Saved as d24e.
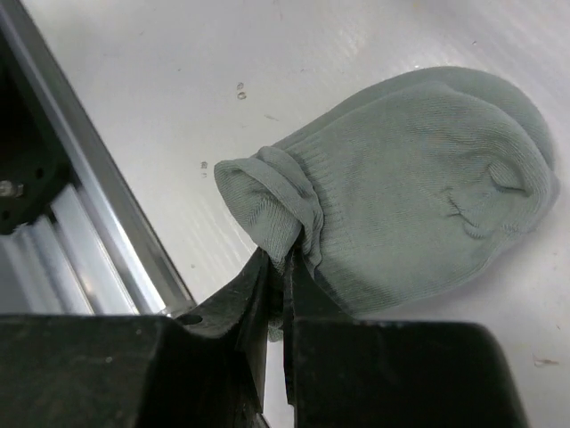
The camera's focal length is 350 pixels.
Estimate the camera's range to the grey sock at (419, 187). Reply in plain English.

The camera is 130 mm from the grey sock at (419, 187).

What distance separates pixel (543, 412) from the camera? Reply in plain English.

Around 118 mm.

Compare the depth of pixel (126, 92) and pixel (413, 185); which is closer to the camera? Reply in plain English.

Pixel (413, 185) is closest.

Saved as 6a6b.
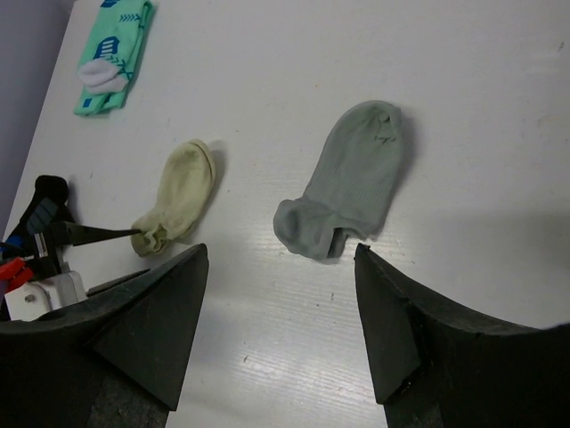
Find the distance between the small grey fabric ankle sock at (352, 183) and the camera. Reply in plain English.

It's about 323 mm away.

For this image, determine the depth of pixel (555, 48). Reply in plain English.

Looks like 278 mm.

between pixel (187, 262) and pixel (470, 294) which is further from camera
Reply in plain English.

My answer is pixel (470, 294).

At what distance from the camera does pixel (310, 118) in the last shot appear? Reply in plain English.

372 mm or so.

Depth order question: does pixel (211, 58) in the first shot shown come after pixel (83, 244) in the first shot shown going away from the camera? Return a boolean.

false

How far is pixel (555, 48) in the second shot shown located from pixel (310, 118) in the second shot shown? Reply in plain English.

217 mm

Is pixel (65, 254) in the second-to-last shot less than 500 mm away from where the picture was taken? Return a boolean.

true

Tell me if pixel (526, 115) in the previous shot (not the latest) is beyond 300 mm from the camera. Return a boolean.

false

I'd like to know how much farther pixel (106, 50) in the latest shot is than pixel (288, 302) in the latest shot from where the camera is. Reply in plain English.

Pixel (106, 50) in the latest shot is farther by 216 mm.

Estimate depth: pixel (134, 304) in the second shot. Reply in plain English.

It's 86 mm away.

